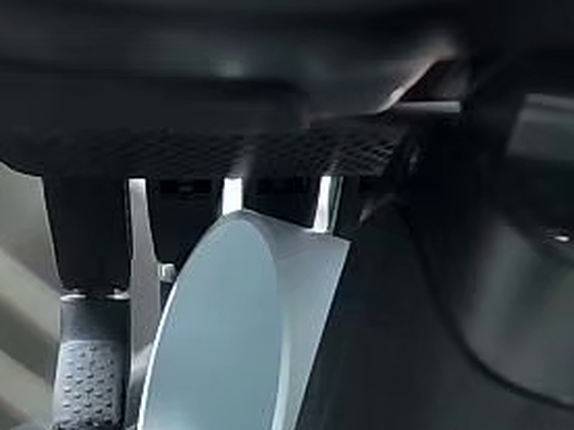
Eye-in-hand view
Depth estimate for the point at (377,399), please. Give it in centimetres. about 6.1cm
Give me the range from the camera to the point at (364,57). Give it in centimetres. about 5.4cm
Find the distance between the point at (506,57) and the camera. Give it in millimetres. about 57mm
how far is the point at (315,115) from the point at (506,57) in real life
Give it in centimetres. about 1.7cm
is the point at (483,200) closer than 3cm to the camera no
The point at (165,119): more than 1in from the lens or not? yes
